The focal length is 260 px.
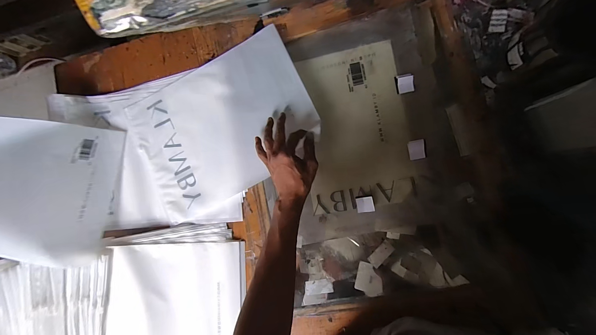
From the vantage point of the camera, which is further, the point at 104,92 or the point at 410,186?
the point at 104,92

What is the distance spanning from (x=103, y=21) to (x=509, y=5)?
0.657m

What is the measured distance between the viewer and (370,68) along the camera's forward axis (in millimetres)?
544

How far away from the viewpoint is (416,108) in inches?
20.69

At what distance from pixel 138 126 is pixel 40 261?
34.1cm

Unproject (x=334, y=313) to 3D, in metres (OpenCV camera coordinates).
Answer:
(0.074, 0.297, 0.535)

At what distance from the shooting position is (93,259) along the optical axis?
21.83 inches

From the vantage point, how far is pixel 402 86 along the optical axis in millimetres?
526

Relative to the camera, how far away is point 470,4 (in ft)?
1.717

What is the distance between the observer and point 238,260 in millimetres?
561

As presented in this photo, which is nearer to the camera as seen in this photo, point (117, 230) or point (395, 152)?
point (395, 152)

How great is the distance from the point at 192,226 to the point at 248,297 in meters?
0.253

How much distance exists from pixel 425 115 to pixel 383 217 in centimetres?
21.9

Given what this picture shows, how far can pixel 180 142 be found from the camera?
600 mm

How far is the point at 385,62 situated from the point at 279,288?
18.61 inches

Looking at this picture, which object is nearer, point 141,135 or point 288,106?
point 288,106

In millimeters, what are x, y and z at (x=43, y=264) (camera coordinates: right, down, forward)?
(-526, 200, 544)

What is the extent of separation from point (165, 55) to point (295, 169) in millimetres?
445

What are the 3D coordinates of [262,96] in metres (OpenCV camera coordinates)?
(-0.074, -0.150, 0.555)

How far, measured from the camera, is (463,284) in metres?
0.494

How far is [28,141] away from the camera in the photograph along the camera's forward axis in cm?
58.1
